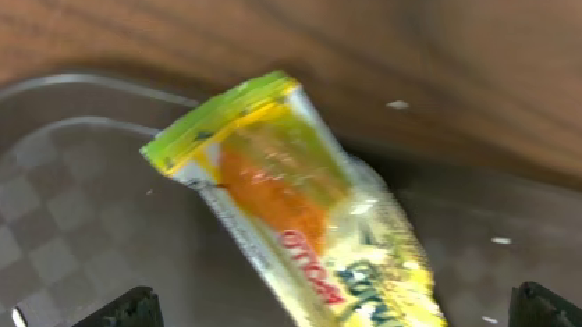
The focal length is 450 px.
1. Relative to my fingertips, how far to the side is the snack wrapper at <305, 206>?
Left by 0.009m
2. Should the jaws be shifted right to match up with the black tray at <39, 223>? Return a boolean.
False
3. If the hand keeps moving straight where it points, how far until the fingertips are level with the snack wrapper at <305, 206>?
About 0.065m
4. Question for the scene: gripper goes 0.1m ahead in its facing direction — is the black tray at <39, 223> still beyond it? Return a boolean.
False
